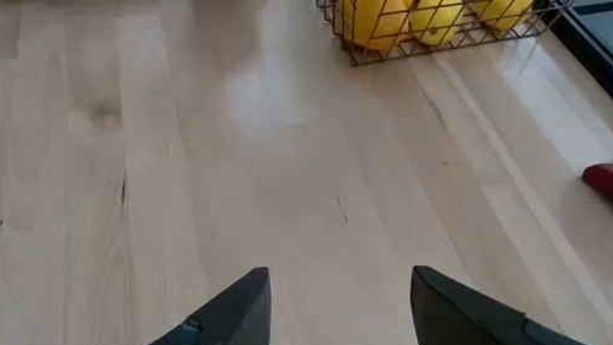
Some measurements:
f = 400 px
What's the straight-line gap from fingertip to the lemon basket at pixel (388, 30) (centimetres)?
35.9
